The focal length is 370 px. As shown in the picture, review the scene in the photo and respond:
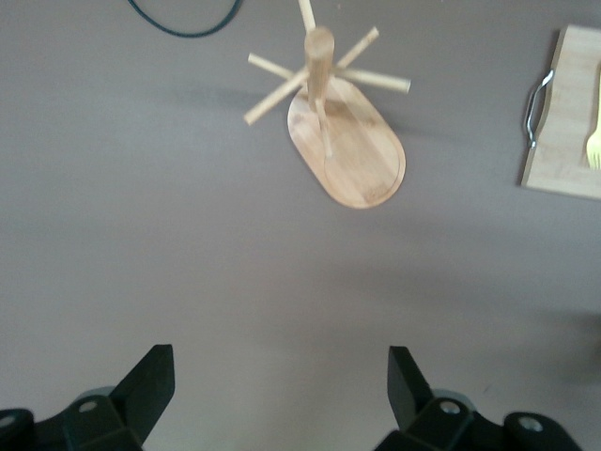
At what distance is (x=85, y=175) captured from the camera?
59.9cm

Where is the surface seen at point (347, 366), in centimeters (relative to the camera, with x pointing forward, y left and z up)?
(64.1, -7.8, -24.3)

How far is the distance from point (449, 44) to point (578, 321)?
20.13 inches

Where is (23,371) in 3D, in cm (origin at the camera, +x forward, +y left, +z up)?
(65.7, 51.0, -25.8)

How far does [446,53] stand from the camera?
0.557 meters

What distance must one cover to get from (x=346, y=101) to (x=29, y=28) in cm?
50.6

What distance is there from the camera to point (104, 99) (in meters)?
0.579

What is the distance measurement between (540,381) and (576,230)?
0.894 feet

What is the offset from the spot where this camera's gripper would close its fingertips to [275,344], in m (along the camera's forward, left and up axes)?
(0.474, 0.039, -0.139)

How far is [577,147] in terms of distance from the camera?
0.557 metres

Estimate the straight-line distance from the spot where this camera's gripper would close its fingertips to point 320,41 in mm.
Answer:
245

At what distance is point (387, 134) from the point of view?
0.568 m

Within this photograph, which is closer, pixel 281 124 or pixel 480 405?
pixel 281 124

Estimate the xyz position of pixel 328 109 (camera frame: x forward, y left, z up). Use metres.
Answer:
(0.563, -0.038, 0.186)

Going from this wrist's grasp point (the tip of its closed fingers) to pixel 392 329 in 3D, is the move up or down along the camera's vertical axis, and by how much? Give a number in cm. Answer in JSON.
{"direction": "down", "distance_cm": 11.0}

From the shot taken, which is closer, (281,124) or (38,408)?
(281,124)

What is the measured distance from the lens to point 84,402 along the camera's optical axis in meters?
0.104

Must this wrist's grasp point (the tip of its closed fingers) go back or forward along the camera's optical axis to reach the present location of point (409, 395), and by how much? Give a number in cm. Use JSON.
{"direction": "back", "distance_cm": 4.6}

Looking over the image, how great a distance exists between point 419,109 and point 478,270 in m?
0.283

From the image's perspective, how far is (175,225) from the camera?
0.608m

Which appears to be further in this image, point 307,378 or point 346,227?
point 307,378

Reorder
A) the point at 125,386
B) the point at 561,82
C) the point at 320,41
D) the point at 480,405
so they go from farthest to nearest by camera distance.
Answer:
the point at 480,405 → the point at 561,82 → the point at 320,41 → the point at 125,386

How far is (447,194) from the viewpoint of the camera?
1.937 feet

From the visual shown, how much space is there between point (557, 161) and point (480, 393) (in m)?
0.414

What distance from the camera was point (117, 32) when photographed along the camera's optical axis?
1.846 feet

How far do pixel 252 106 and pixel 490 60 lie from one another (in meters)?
0.376

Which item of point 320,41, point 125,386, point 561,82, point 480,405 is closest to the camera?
point 125,386
